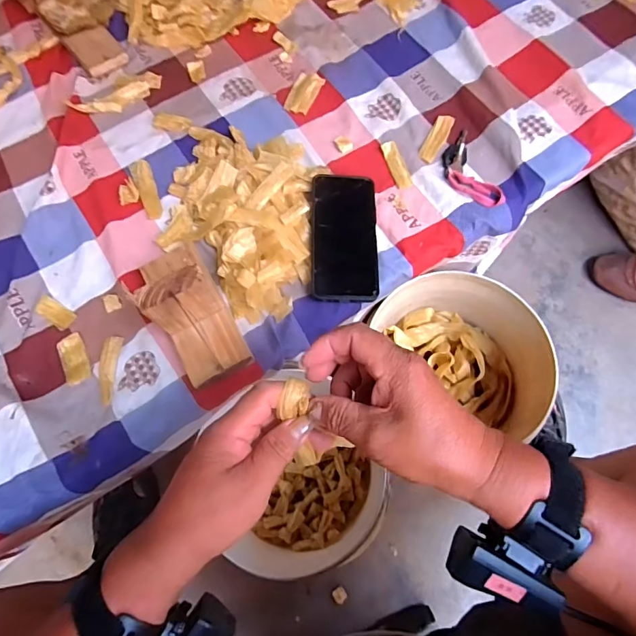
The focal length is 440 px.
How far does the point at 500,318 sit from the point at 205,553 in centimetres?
56.2

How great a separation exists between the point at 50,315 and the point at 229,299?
20.8 cm

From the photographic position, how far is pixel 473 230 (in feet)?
1.731

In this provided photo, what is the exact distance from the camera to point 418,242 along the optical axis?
20.54 inches

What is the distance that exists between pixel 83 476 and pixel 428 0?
77.7 cm

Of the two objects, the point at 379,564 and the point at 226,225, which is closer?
the point at 226,225

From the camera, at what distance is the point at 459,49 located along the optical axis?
60.9 cm

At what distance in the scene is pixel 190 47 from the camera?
0.653m

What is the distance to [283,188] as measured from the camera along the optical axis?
0.534 meters

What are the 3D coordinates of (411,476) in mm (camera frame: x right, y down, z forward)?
(57, 97, 269)

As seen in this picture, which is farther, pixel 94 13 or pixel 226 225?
pixel 94 13

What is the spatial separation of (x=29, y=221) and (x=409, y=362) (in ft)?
1.694

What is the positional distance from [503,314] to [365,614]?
529 millimetres

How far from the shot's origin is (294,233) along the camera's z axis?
0.516 metres

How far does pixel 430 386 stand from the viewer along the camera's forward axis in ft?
0.914

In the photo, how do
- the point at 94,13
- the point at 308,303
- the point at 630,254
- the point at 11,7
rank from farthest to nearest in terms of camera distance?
1. the point at 630,254
2. the point at 11,7
3. the point at 94,13
4. the point at 308,303

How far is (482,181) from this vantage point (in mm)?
535

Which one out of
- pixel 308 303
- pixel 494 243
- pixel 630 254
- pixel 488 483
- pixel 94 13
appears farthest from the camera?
pixel 630 254

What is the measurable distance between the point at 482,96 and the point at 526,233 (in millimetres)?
409

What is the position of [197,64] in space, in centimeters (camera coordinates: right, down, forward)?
(-17.2, -36.4, 63.6)

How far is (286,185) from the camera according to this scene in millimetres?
539

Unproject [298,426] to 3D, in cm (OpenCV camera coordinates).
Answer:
(-1.3, 7.7, 31.7)

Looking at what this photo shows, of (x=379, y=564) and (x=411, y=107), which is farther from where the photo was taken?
(x=379, y=564)
